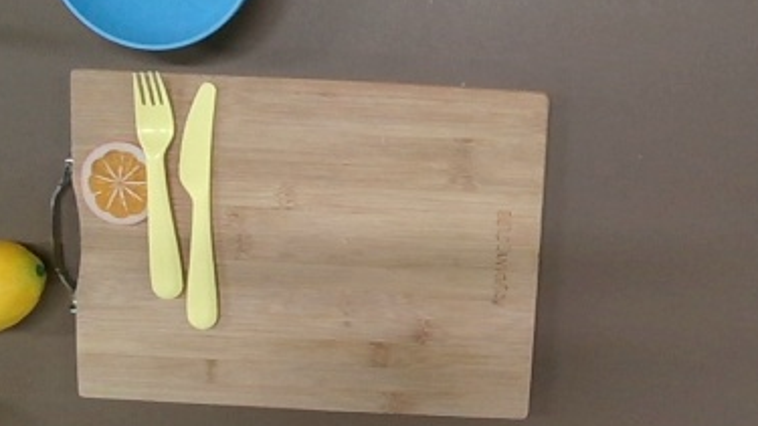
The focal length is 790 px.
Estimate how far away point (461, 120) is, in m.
0.54
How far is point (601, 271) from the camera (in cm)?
57.1
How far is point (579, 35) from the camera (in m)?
0.55
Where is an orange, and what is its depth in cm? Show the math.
Pixel: (112, 180)
Endpoints: (113, 142), (113, 223)
Apparent size = 223 - 142 = 81 px
Real size ~ 5.6 cm
Depth = focal length * real size / apparent size = 790 * 5.6 / 81 = 54.6 cm
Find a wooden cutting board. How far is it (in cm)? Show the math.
Pixel: (376, 206)
Endpoints: (81, 232), (538, 256)
Apparent size = sqrt((538 - 81)**2 + (256 - 232)**2) = 458 px
Real size ~ 32.2 cm
Depth = focal length * real size / apparent size = 790 * 32.2 / 458 = 55.5 cm
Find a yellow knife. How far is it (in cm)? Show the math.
Pixel: (197, 136)
Endpoints: (196, 93), (199, 328)
Apparent size = sqrt((199 - 196)**2 + (328 - 93)**2) = 235 px
Real size ~ 16.5 cm
Depth = focal length * real size / apparent size = 790 * 16.5 / 235 = 55.5 cm
